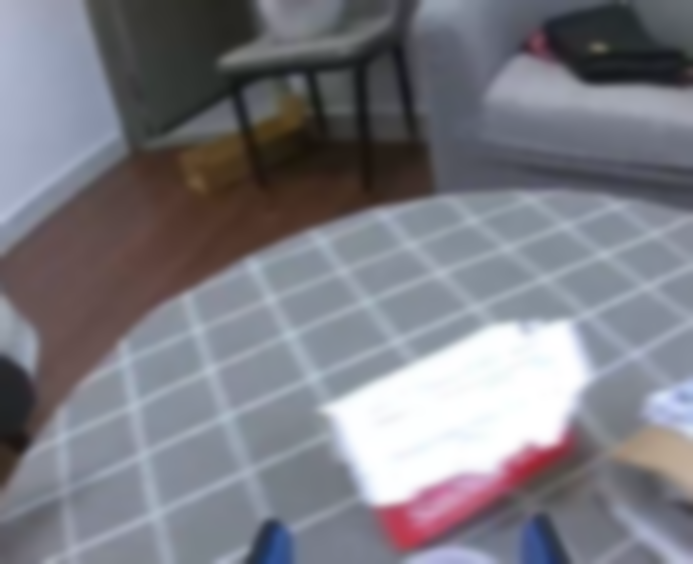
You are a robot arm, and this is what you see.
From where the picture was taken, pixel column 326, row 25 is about 131.3 centimeters away.
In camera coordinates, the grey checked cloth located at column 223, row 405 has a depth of 23.5 centimeters.
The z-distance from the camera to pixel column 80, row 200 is 200.4 centimeters.
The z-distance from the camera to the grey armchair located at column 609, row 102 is 88.8 centimeters.
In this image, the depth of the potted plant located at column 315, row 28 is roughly 131.0 centimeters.
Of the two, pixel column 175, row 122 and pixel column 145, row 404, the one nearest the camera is pixel column 145, row 404.
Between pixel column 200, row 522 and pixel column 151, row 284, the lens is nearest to pixel column 200, row 522.
